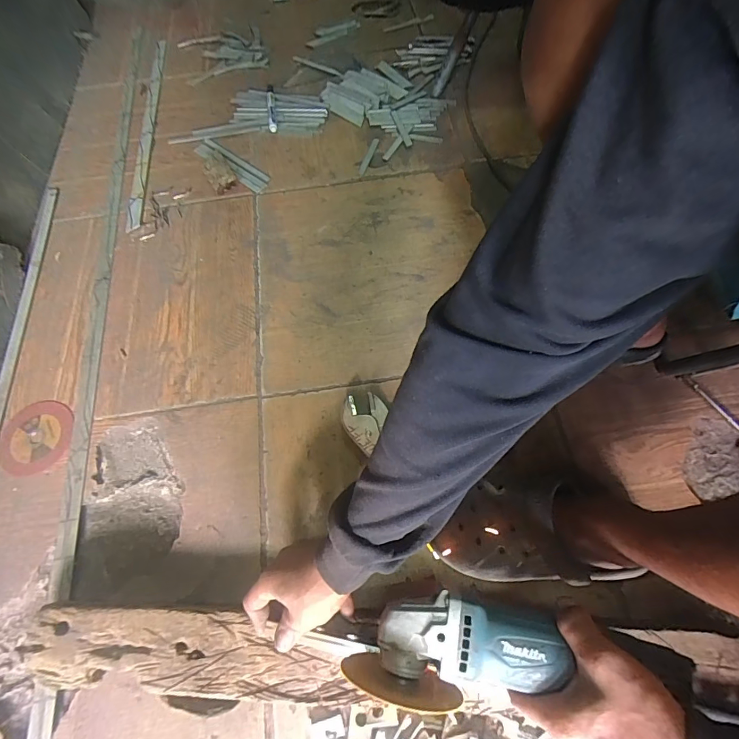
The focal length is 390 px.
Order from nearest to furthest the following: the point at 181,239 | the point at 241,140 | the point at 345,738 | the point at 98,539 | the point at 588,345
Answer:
the point at 588,345, the point at 345,738, the point at 98,539, the point at 181,239, the point at 241,140

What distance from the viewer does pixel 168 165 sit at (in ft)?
2.493

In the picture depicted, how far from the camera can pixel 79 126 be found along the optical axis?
81.8cm

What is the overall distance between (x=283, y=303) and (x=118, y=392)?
275 millimetres

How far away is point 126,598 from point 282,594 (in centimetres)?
25.0

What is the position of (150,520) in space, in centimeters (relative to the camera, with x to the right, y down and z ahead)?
(-29.1, 20.0, 51.5)

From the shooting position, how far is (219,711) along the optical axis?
414mm

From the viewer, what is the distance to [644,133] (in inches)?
6.16

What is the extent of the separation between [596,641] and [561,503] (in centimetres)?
13.0

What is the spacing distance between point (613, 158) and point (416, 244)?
0.506m

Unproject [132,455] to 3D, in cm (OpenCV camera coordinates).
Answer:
(-33.4, 12.0, 54.7)

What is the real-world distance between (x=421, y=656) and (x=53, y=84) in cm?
121.4

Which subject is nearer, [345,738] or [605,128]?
[605,128]

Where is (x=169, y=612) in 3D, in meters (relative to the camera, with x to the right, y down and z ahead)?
(-0.214, 0.260, 0.417)

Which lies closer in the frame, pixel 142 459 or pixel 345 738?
pixel 345 738

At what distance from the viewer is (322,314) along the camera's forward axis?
61.0cm

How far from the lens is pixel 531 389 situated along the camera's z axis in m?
0.234

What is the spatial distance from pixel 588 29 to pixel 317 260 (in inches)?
19.19

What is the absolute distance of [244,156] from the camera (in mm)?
771

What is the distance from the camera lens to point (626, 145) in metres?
0.163

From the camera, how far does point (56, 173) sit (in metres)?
0.765

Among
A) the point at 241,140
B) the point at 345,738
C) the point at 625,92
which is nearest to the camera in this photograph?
the point at 625,92

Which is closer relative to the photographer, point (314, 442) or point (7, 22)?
point (314, 442)
